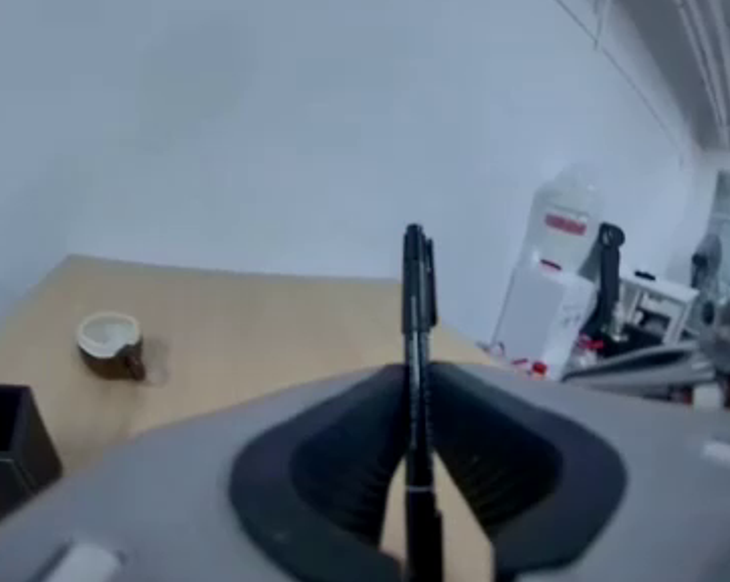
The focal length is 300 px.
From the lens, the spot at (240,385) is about 0.492 m away.
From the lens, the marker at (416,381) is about 0.108 m away.
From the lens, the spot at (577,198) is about 1.083 m away.
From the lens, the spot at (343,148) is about 0.834 m away.
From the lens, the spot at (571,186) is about 1.092 m away.
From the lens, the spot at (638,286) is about 1.983 m away.
